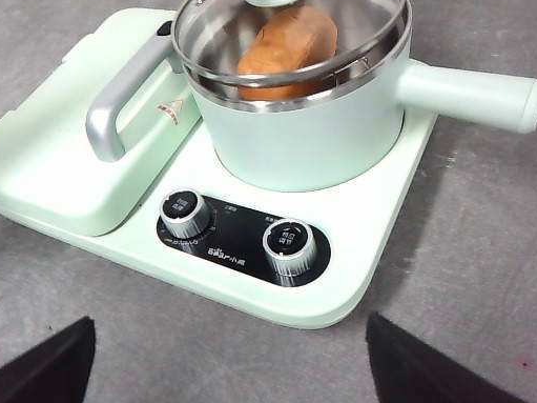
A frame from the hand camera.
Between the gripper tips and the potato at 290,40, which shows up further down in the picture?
The gripper tips
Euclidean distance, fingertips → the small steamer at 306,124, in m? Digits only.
0.201
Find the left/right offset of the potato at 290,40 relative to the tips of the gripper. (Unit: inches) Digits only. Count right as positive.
1.6
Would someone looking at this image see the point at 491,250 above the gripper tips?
Yes
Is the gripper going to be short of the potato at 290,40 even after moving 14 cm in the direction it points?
Yes
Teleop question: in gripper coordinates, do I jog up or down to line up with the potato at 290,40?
up
